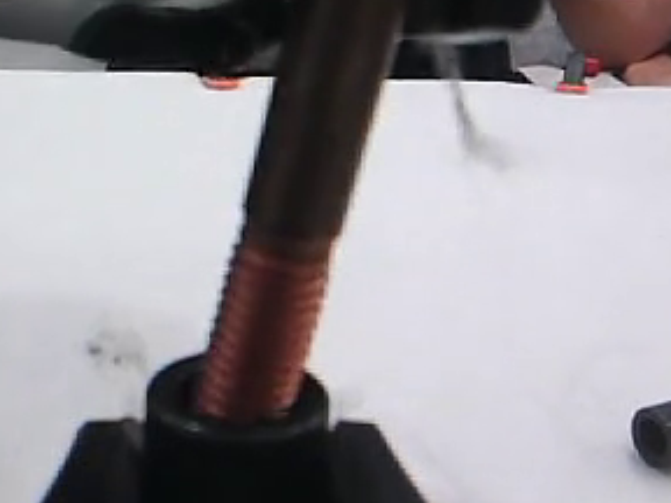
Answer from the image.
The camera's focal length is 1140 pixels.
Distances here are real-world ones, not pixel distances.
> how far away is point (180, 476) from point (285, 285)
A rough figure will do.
About 19 millimetres
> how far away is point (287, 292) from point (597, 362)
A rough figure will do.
About 304 millimetres
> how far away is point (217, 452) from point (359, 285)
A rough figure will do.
About 326 millimetres
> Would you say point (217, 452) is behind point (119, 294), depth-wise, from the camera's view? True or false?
False
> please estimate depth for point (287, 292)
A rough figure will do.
About 95 millimetres
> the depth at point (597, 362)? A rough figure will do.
About 384 millimetres
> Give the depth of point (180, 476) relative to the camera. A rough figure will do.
About 98 millimetres
